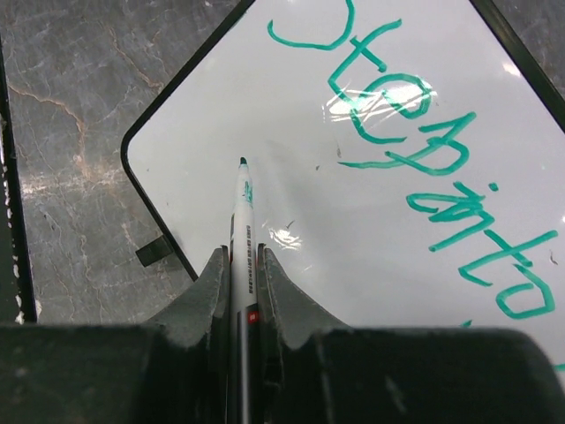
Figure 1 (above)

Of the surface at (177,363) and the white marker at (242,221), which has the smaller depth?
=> the surface at (177,363)
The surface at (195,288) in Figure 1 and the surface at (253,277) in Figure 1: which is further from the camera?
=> the surface at (253,277) in Figure 1
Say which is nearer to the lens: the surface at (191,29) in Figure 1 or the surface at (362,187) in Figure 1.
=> the surface at (362,187) in Figure 1
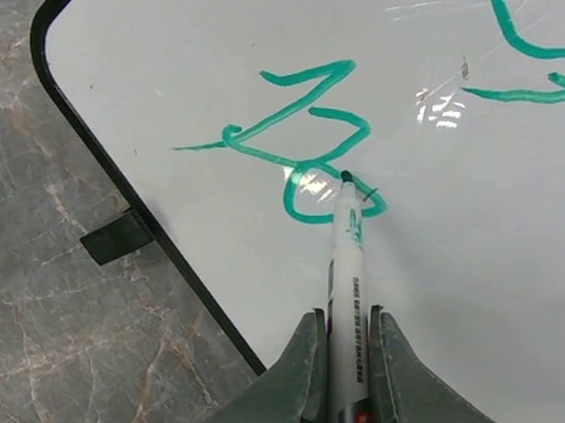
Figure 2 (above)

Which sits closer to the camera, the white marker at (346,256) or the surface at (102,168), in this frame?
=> the white marker at (346,256)
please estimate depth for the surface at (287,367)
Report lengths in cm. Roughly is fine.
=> 10 cm
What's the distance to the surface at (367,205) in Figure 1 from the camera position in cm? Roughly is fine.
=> 19 cm
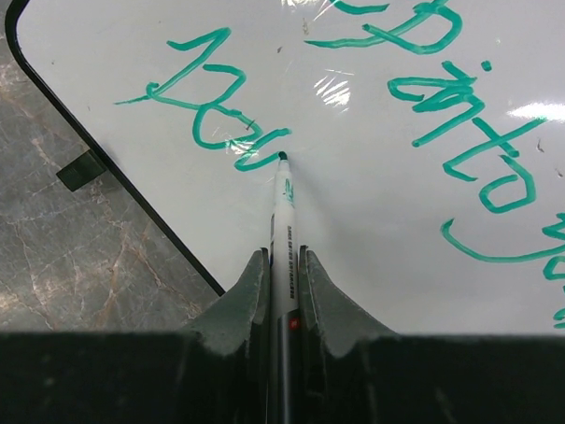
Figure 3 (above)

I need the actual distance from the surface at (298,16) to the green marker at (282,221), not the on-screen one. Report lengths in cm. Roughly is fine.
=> 8 cm
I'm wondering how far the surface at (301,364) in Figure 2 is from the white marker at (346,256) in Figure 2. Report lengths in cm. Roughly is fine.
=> 5 cm
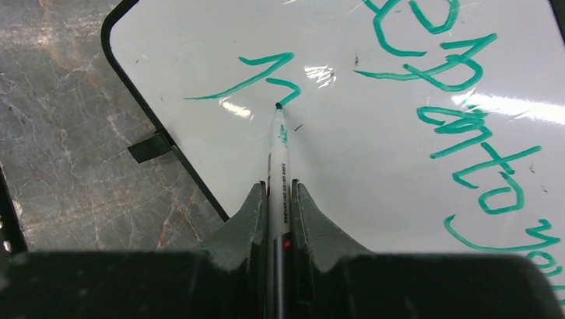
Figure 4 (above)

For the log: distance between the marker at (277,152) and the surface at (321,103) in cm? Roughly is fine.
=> 4 cm
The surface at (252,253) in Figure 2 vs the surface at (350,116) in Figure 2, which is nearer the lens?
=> the surface at (350,116) in Figure 2
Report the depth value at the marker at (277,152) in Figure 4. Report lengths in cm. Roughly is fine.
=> 16 cm
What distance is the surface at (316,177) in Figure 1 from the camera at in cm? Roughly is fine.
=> 20 cm
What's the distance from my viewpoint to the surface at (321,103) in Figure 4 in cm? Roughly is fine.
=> 18 cm
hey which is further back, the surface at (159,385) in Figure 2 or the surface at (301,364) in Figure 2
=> the surface at (159,385) in Figure 2
